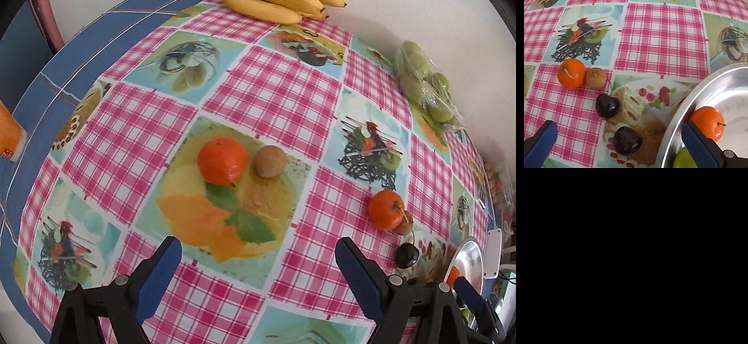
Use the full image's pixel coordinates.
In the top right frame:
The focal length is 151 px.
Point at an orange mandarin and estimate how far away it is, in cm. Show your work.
Pixel: (571, 73)
Edges: (570, 89), (573, 58)
Span in pixels = √((573 - 570)² + (89 - 58)²) = 31 px
Actual span ≈ 3.6 cm
Depth = focal length × actual span / span in pixels = 151 × 3.6 / 31 = 17.5 cm
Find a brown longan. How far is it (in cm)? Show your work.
Pixel: (596, 78)
Edges: (595, 67), (595, 89)
Span in pixels = 89 - 67 = 22 px
Actual span ≈ 2.6 cm
Depth = focal length × actual span / span in pixels = 151 × 2.6 / 22 = 17.8 cm
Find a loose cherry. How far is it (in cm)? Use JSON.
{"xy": [628, 141], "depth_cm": 13.6}
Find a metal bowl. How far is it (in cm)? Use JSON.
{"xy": [669, 140], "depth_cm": 12.0}
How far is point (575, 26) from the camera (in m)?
0.235
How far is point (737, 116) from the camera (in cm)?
13.9
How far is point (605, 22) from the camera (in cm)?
22.8
